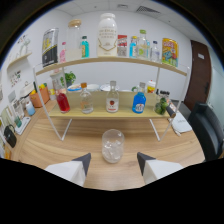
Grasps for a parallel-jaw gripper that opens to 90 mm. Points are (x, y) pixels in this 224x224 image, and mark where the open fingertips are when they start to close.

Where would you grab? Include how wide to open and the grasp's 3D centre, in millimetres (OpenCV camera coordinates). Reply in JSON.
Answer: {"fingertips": [[99, 142], [126, 143]], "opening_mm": 82, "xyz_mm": [3, 91, 248]}

